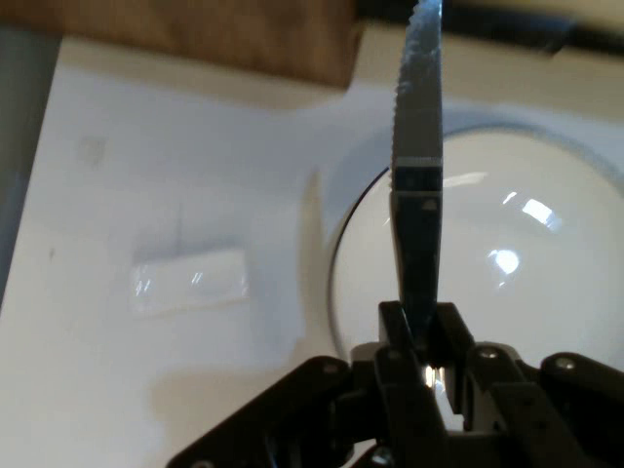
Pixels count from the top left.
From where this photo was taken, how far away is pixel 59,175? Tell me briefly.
0.397 m from the camera.
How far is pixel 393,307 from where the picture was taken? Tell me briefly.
I'd estimate 0.173 m.
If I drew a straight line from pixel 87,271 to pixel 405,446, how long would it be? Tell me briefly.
0.332 m
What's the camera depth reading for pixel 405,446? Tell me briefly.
0.097 m.
